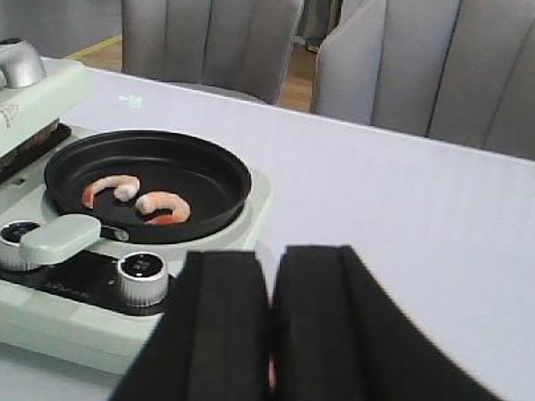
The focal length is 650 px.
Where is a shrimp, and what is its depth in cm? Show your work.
Location: (157, 201)
Opposite edges: (136, 207), (189, 207)
Size in pixels = 189 - 136 = 53 px
True size ≈ 4.1 cm
Distance = focal length × true size / size in pixels = 650 × 4.1 / 53 = 50.3 cm
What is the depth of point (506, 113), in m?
1.241
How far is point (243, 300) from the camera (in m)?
0.096
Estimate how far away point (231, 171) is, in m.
0.564
